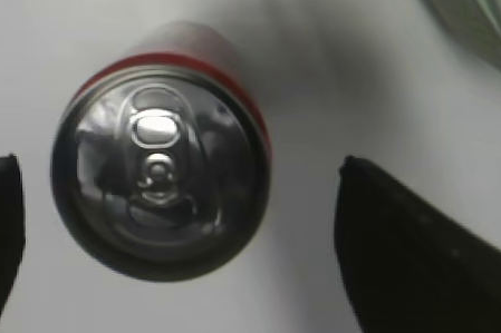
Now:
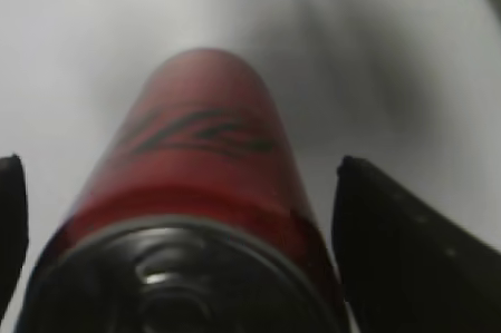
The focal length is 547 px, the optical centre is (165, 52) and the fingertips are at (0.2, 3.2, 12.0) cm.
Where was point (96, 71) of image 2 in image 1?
[94, 44]
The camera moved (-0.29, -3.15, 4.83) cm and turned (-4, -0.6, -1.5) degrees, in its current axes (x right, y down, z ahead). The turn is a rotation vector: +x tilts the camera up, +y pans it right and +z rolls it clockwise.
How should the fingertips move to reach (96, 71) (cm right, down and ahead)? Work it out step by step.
In image 1: (94, 44)
Lens distortion: small
Corrected for the turn = (94, 44) rotated by (4, 0.6, 1.5) degrees = (100, 4)
Disparity in y = 4 - 71 = -67 px
Pixels from centre = 4 - 52 = -48 px
Depth = (focal length * move down - pixels from centre * move ahead) / disparity = (547 * (-3.15) - (-48) * 4.83) / (-67) = (-1723.05 - (-231.84)) / (-67) = -1491.21 / (-67) = 22.3 cm
Right of the camera = (x - centre x) * depth / focal length = (96 - 165) * 22.3 / 547 = -2.8 cm
Down from the camera = (y - centre y) * depth / focal length = (71 - 52) * 22.3 / 547 = 0.8 cm
From the fingertips = (right, down, depth) - fingertips = (-2.8, 0.8, 22.3) - (0.2, 3.2, 12.0) = (-3.0, -2.4, 10.3) cm
Between the fingers? no
